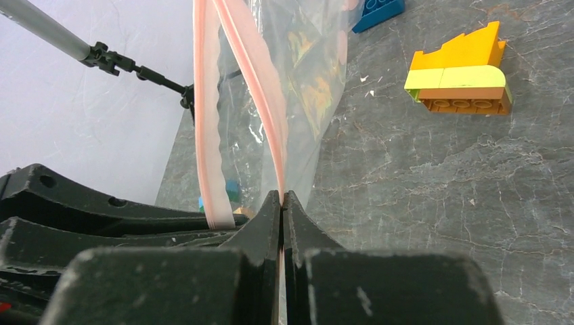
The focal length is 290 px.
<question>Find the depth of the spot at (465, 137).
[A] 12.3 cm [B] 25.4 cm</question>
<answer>B</answer>
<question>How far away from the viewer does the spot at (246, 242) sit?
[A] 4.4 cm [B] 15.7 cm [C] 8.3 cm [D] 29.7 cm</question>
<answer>C</answer>
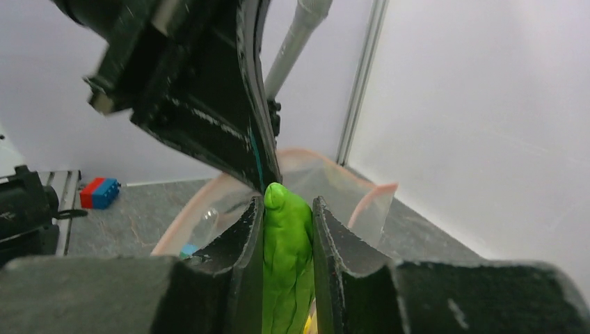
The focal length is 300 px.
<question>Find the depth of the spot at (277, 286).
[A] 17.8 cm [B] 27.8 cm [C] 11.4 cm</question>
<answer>C</answer>
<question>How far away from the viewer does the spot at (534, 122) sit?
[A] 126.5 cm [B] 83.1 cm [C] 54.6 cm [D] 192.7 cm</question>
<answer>C</answer>
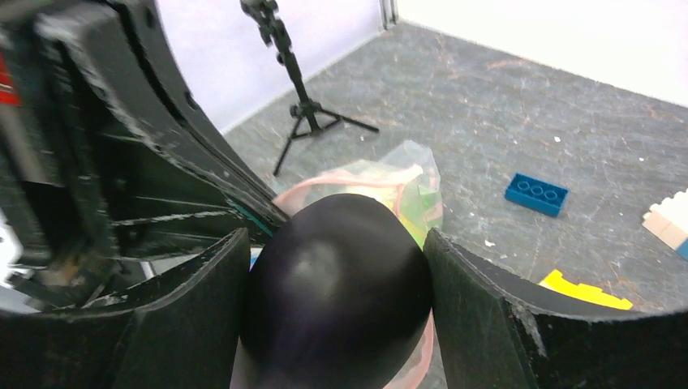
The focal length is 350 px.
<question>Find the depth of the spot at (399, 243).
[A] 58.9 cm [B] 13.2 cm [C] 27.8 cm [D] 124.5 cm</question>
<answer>B</answer>
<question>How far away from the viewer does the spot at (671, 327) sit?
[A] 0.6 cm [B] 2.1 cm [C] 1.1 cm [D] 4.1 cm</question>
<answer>D</answer>
